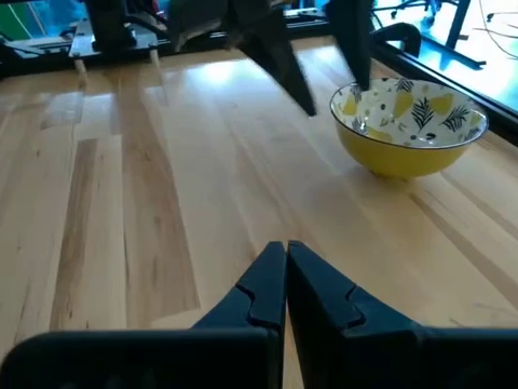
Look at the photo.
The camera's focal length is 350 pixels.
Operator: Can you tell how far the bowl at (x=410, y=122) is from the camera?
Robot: Roughly 32.8 centimetres
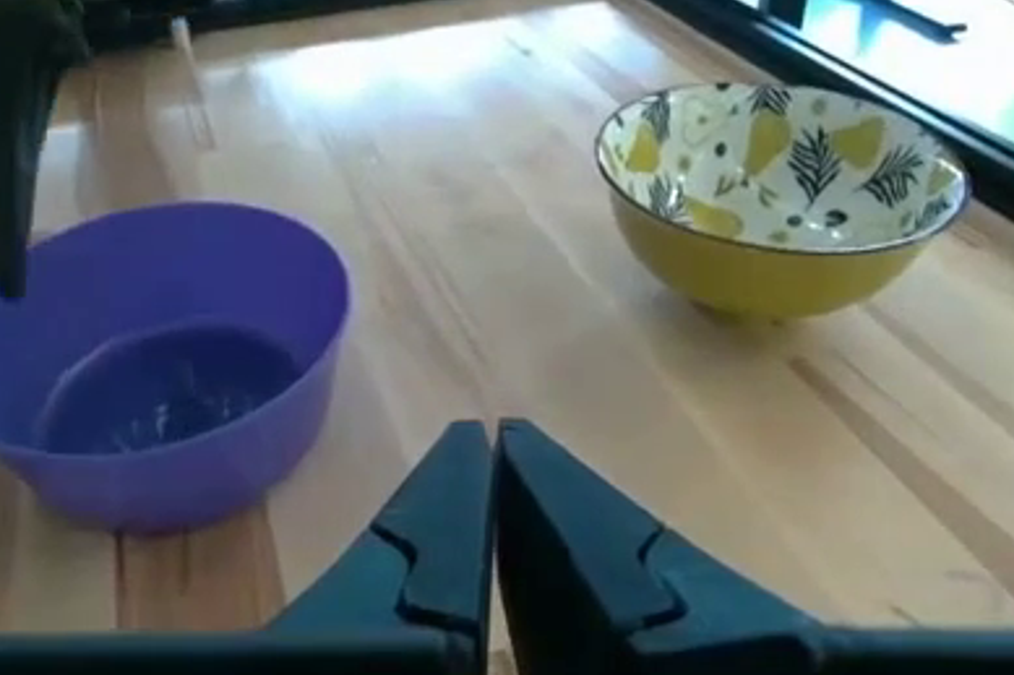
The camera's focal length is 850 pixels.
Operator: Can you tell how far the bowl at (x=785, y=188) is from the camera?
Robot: Roughly 33.6 centimetres
